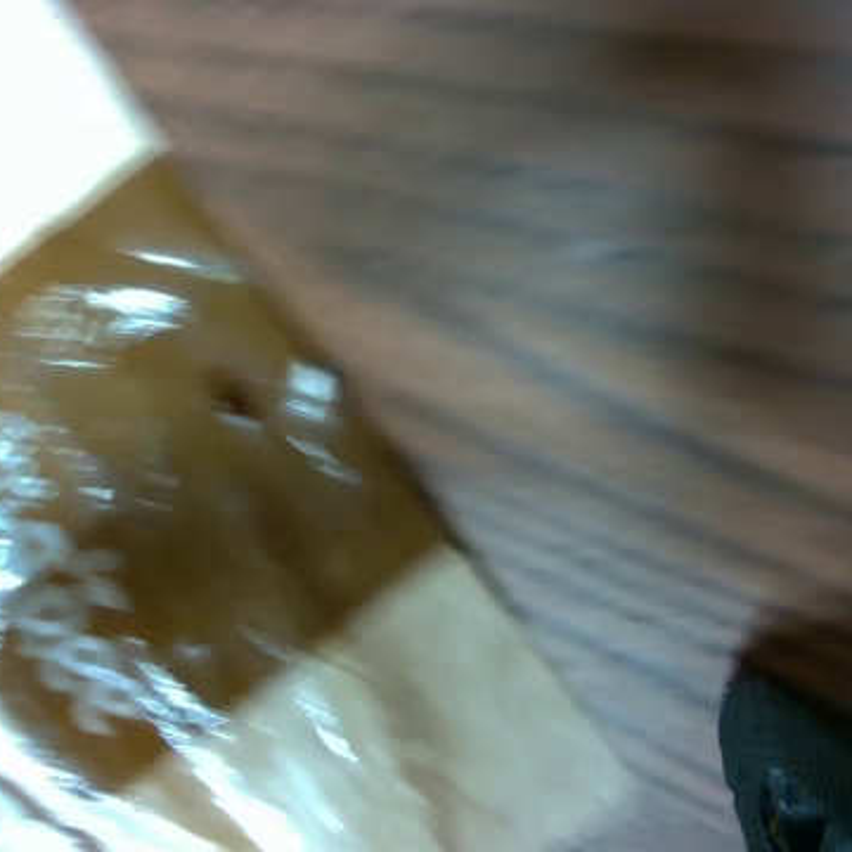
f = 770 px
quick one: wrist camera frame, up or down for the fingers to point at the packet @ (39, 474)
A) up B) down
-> A
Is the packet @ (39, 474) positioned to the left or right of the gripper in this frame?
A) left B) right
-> A
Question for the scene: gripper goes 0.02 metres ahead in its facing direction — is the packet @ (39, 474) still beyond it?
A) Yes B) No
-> A
